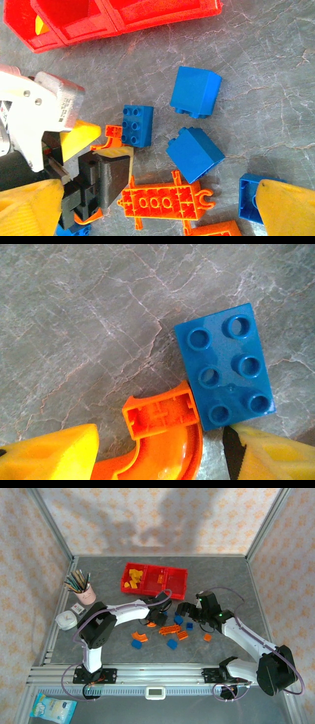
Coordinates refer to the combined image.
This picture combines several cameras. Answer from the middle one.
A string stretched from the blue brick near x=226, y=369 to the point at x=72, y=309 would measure 8.0cm.
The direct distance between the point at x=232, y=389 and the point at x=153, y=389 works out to 4.0cm.
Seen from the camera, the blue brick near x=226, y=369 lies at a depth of 7.9cm.
